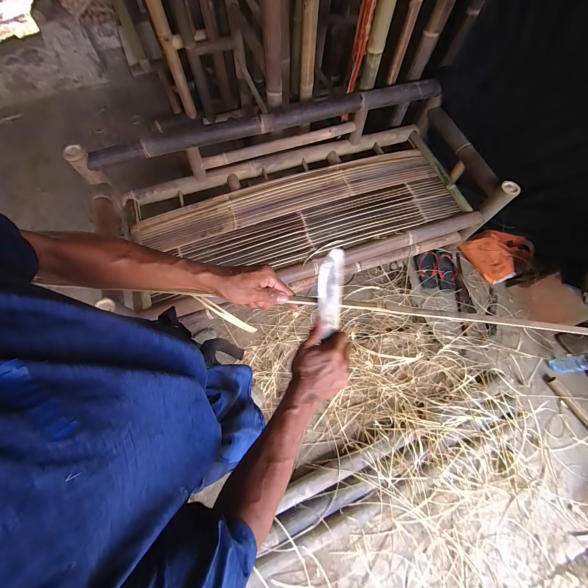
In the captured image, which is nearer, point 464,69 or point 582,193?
point 582,193

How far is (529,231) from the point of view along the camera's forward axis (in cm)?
129.4

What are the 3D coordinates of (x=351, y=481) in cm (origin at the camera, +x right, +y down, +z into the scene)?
(22.3, 72.3, 103.3)

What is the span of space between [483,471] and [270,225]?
1.302 metres

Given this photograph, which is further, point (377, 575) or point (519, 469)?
point (519, 469)

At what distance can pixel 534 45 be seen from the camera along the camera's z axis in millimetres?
1163

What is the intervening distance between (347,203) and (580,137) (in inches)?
39.22

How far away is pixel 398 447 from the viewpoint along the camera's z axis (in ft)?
3.531

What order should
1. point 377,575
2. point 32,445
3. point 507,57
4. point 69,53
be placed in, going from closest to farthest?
point 32,445, point 377,575, point 507,57, point 69,53

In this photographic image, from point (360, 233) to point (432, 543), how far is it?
1236mm

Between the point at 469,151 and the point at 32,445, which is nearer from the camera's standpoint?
the point at 32,445

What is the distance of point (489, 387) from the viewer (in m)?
1.144

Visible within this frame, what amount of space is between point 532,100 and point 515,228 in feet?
1.950

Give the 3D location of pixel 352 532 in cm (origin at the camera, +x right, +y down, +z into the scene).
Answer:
(22.7, 92.0, 103.2)

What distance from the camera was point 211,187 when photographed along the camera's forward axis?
4.370 feet

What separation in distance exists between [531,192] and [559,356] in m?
0.784

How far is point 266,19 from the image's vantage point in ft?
3.290

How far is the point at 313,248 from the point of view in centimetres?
114.0

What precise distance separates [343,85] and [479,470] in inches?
87.60

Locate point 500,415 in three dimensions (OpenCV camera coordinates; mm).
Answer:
(845, 497, 1092)

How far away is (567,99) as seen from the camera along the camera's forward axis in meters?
1.231

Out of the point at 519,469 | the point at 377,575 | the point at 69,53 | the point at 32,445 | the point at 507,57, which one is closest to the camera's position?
the point at 32,445

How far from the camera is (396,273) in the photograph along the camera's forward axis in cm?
145.3
